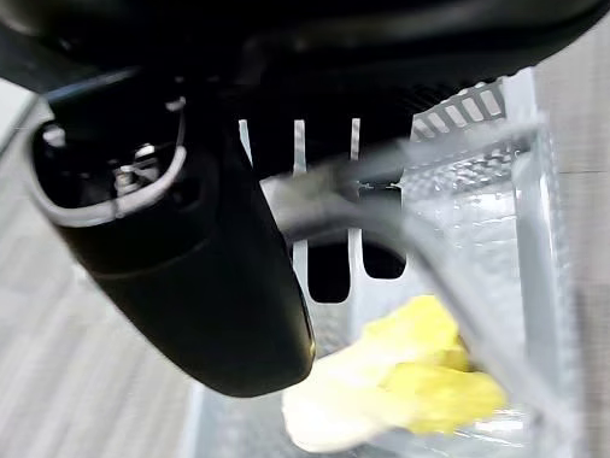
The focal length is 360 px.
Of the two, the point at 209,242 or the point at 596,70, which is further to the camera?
the point at 596,70

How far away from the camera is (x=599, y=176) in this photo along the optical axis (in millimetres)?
600

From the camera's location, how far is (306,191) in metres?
0.102

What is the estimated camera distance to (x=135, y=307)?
6.1 centimetres

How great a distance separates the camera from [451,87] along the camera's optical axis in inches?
2.48

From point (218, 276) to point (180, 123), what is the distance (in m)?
0.025

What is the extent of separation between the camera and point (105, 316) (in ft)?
3.814

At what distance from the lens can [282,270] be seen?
0.072 m

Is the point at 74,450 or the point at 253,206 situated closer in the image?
the point at 253,206

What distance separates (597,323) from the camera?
1.707 ft

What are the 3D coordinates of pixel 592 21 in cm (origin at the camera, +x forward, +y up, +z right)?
(5.8, 3.3, 4.5)

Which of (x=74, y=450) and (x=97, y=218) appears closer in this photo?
(x=97, y=218)

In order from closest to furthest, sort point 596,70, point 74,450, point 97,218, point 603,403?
1. point 97,218
2. point 603,403
3. point 596,70
4. point 74,450

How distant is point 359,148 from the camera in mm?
97

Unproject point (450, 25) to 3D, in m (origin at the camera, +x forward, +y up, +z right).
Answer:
(0.050, 0.028, 0.020)

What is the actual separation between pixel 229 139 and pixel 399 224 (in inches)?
2.65

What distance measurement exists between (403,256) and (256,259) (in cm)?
6.8

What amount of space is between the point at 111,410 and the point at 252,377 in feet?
3.597

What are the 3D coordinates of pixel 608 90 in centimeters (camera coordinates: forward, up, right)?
(65.3, 24.5, 53.8)

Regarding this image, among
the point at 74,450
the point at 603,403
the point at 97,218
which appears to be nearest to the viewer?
the point at 97,218

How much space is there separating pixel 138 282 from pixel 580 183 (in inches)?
28.98

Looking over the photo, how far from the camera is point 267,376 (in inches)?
3.19
